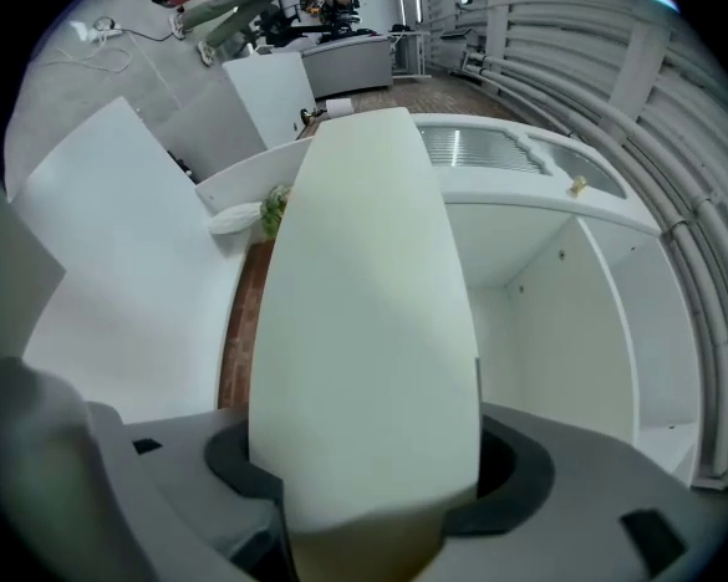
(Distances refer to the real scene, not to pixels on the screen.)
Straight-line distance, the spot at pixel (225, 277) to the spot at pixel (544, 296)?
83.1 cm
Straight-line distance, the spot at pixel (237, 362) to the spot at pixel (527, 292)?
76.3 cm
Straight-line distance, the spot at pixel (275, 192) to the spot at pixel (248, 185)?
10.4 cm
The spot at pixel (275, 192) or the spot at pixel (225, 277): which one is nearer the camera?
the spot at pixel (275, 192)
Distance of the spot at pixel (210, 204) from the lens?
50.3 cm
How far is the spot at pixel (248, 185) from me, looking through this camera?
46.6 cm
